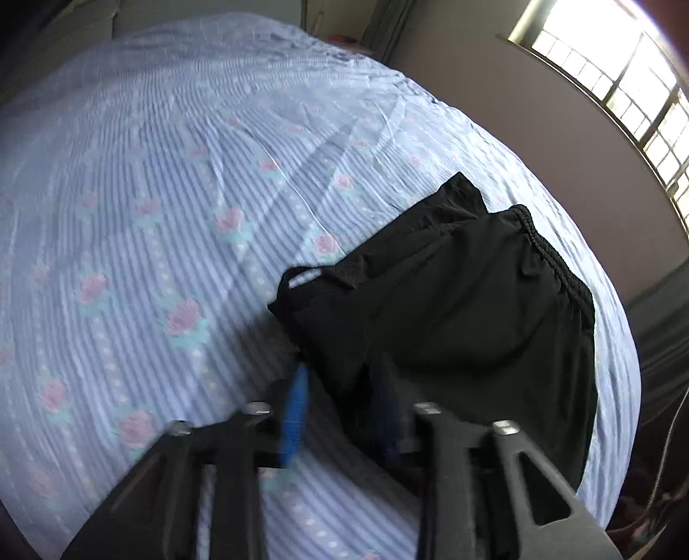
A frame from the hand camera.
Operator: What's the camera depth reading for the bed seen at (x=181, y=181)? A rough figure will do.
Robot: 6 in
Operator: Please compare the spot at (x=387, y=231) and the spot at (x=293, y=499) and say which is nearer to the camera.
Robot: the spot at (x=293, y=499)
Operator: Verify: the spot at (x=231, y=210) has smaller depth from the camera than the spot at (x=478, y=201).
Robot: yes
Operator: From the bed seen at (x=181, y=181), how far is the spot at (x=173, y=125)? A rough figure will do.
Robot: 4 in
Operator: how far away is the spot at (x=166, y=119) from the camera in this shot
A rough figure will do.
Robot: 8 in
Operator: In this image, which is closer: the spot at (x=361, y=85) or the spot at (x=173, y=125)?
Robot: the spot at (x=173, y=125)
